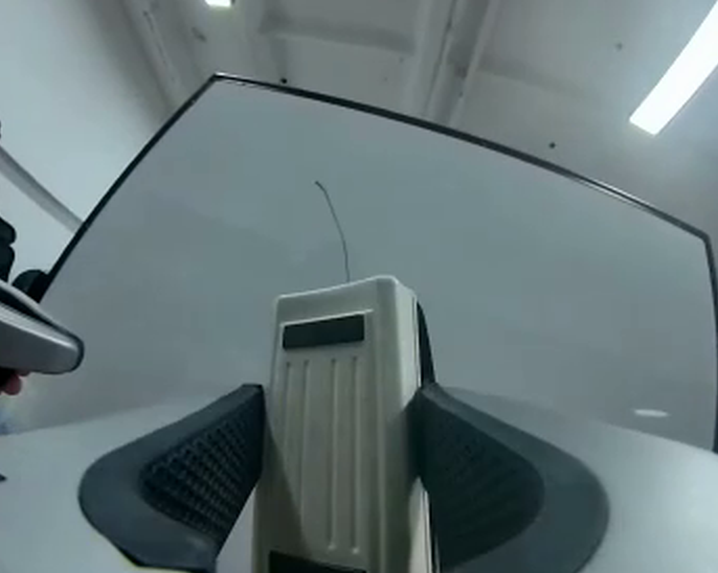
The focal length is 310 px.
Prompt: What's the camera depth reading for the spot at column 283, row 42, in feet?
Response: 6.5 feet

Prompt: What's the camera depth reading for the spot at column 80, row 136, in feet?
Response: 6.2 feet

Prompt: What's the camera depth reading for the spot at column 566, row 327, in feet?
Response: 1.4 feet

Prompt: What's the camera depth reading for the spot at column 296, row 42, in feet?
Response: 6.4 feet

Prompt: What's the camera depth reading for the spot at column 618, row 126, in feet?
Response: 5.8 feet

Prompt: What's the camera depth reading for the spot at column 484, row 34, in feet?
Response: 4.8 feet

